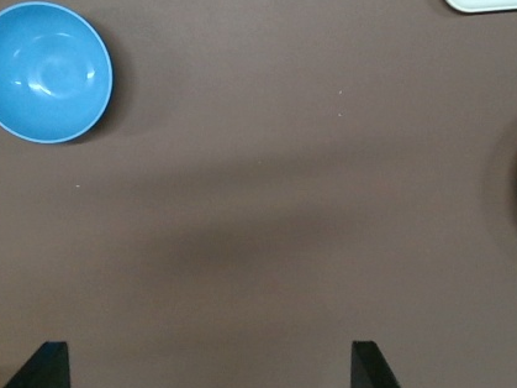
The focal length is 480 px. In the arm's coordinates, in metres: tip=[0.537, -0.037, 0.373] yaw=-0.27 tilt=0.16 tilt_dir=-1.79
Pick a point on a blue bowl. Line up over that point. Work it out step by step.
Blue bowl: at (42, 66)
Going straight down, the gripper lands at: (229, 145)
Error right in the picture ~ -0.195 m
Error up in the picture ~ 0.089 m
Picture right, in the arm's axes = (cos(yaw), sin(yaw)) = (cos(-0.27), sin(-0.27)) = (0.964, -0.267)
Picture up, in the arm's axes = (-sin(yaw), cos(yaw)) = (0.267, 0.964)
Move = error right * picture right + error up * picture up = -0.195 * (0.964, -0.267) + 0.089 * (0.267, 0.964) = (-0.164, 0.138) m
Target = tip + move = (0.537, -0.037) + (-0.164, 0.138) = (0.373, 0.101) m
Length of the move = sqrt((-0.164)**2 + 0.138**2) = 0.214 m
Lined up before the move (within 0.02 m)? 0.214 >= 0.02, so no
